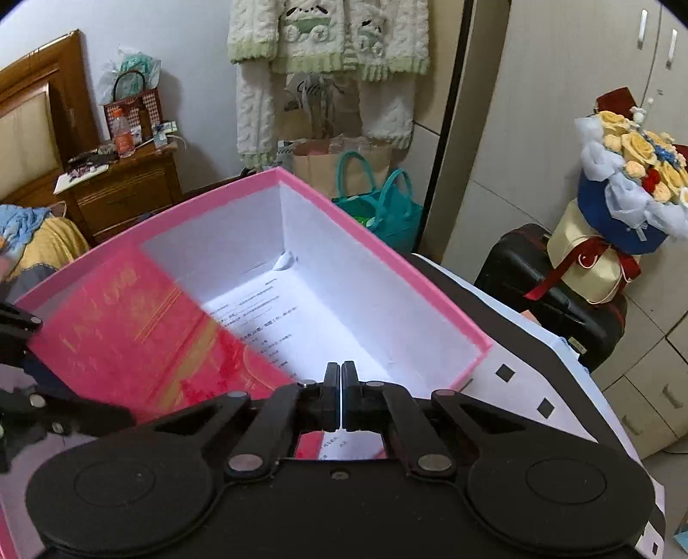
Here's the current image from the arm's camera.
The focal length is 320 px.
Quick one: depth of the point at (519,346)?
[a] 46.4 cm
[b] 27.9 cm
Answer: b
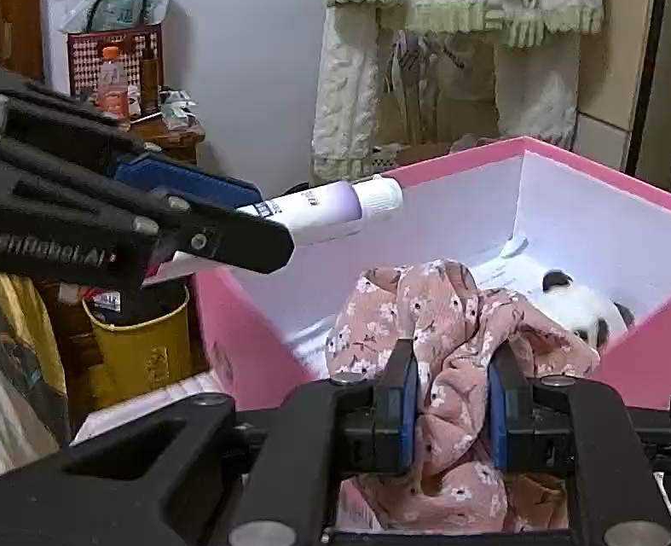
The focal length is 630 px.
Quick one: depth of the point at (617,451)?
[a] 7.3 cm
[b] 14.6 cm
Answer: a
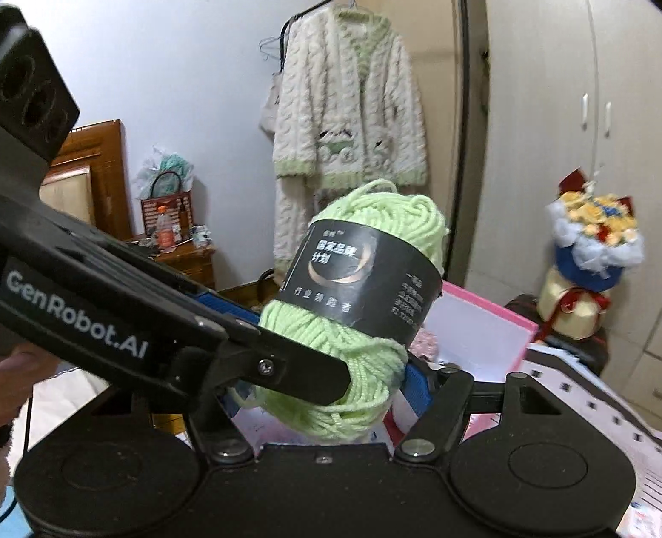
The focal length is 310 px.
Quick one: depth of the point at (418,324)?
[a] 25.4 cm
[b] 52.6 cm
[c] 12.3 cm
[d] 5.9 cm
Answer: c
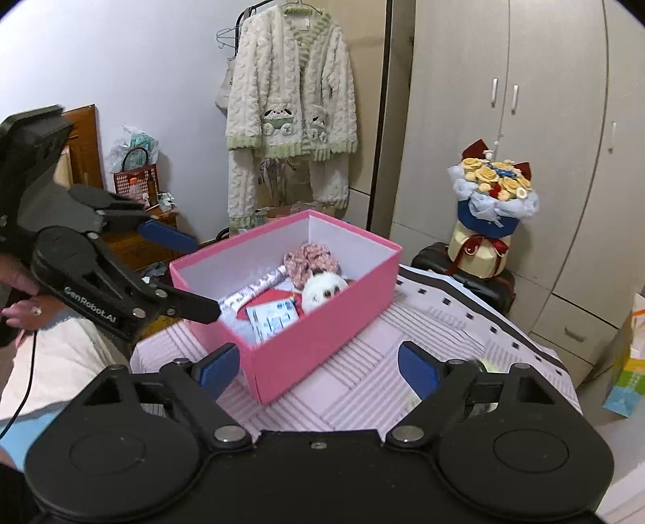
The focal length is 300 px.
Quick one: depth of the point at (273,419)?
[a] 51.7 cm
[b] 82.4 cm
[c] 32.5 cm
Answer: c
